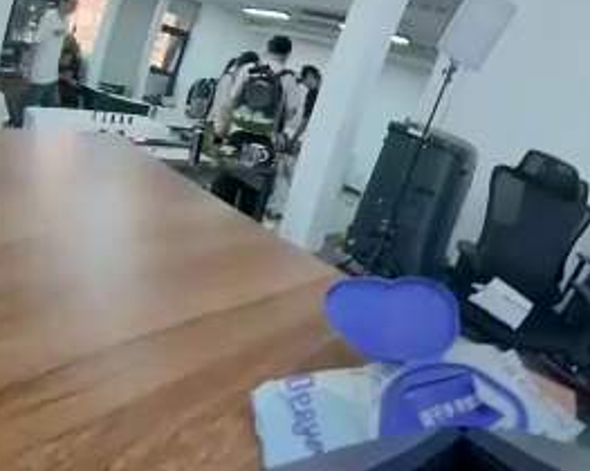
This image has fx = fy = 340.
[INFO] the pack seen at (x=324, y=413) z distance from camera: 0.6 ft.
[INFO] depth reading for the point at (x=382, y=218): 6.8 ft.
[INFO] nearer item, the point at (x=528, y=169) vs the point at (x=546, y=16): The point at (x=528, y=169).
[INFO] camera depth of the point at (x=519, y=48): 6.5 ft.
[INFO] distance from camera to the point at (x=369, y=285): 0.9 ft.
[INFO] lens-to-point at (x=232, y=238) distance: 1.5 ft.
